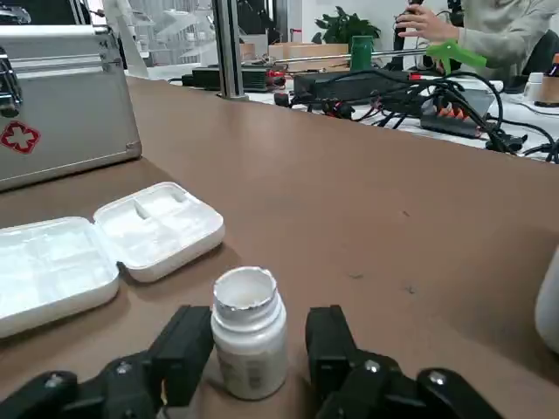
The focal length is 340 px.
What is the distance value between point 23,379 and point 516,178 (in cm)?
44.2

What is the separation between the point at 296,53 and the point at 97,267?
4.354ft

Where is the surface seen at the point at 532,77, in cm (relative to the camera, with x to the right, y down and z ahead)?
(54.8, -29.8, 73.4)

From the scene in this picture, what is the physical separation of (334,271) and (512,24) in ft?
4.973

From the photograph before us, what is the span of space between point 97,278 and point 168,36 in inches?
54.54

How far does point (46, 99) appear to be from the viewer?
0.357 m

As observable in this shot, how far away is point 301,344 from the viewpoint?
180 millimetres

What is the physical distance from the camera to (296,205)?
0.320m

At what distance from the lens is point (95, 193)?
35.8cm

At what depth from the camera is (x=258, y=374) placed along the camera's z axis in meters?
0.141

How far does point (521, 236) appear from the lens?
0.861 feet

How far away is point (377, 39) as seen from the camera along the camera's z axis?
12.323 ft

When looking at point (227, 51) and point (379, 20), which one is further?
point (379, 20)

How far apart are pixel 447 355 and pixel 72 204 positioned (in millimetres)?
347

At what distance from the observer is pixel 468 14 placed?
139.7 centimetres

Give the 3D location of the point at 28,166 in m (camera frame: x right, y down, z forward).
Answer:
(-0.279, -0.052, 0.368)

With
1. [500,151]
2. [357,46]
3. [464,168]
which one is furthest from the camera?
[357,46]

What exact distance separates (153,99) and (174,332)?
83.9cm

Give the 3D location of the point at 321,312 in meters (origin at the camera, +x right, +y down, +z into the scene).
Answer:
(0.017, 0.043, 0.144)

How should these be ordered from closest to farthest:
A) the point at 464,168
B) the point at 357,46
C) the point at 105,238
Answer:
the point at 105,238
the point at 464,168
the point at 357,46

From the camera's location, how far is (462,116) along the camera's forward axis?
52.0cm

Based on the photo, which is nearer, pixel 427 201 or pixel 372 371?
pixel 372 371
